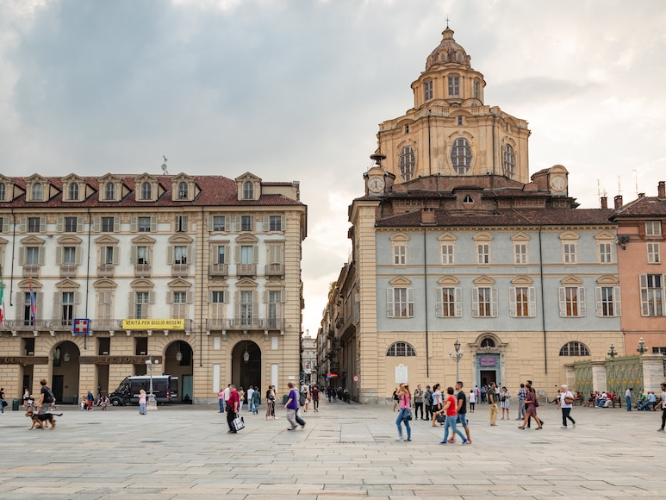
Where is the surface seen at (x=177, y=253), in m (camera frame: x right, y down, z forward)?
(-11.39, 0.28, 59.58)

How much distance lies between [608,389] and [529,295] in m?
8.73

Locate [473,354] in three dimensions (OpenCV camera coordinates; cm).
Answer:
(958, 714, 5582)

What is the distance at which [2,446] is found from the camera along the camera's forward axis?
2118 centimetres

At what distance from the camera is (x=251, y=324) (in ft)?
190

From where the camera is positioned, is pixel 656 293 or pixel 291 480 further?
pixel 656 293

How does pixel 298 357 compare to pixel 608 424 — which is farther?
pixel 298 357

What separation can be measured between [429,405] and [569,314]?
22751mm

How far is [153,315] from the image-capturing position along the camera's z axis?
58.6 meters

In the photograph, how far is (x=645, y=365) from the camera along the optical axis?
4418 cm

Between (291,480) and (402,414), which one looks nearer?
(291,480)

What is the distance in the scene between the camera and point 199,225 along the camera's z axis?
59.9 metres

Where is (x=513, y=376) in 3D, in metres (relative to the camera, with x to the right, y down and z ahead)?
(12.20, 8.55, 55.43)

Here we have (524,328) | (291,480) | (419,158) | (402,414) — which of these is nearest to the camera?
(291,480)

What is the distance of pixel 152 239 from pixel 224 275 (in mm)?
5983

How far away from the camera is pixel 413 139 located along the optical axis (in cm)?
7236

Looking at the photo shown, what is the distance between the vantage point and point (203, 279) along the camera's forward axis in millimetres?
59000

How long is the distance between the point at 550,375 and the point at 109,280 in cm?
3175

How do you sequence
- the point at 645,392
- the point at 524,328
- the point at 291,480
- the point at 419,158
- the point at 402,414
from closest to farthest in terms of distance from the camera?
the point at 291,480, the point at 402,414, the point at 645,392, the point at 524,328, the point at 419,158

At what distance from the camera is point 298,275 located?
195ft

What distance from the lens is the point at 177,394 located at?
5768 cm

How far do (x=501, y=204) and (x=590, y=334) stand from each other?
14.6 m

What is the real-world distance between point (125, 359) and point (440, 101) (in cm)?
3508
